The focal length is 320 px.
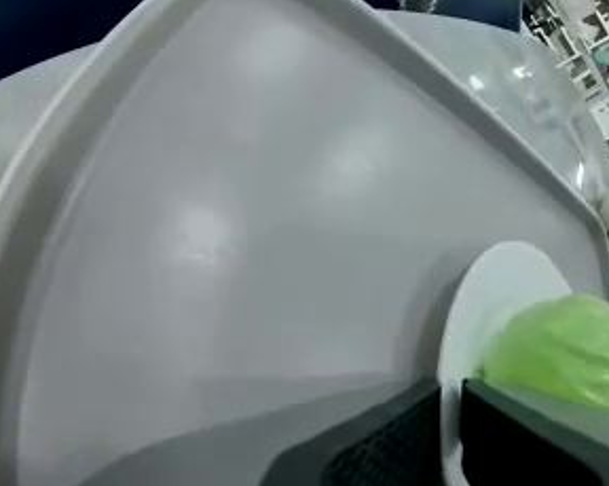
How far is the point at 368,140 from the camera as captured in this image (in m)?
0.15

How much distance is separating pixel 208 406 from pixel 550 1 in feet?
8.61

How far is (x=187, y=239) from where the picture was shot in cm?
10.5

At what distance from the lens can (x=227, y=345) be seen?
0.333 ft

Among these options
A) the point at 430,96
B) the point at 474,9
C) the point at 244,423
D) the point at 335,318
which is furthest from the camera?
the point at 474,9

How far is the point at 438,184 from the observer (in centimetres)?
16.0

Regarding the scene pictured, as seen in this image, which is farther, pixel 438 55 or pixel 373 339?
pixel 438 55

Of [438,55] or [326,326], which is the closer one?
[326,326]

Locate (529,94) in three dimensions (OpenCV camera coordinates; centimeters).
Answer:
(28.4, -20.8, 32.6)

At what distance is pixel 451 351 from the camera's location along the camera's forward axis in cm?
10.4

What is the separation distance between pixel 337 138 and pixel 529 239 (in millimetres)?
159

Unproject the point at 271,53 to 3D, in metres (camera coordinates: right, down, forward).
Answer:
(-0.019, -0.080, 0.134)

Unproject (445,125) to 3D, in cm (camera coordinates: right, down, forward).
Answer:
(8.1, -7.4, 17.5)

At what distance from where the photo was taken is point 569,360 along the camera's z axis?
0.275 ft

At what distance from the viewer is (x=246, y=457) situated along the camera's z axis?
9.3 cm

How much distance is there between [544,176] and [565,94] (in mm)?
465

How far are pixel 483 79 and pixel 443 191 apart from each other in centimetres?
19.7

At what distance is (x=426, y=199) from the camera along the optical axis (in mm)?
152

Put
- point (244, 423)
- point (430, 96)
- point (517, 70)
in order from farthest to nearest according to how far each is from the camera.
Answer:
point (517, 70), point (430, 96), point (244, 423)

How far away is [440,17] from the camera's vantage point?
25.8cm

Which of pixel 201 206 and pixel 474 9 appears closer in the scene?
pixel 201 206

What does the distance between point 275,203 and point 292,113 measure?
41 mm

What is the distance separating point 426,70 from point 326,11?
6.5 centimetres
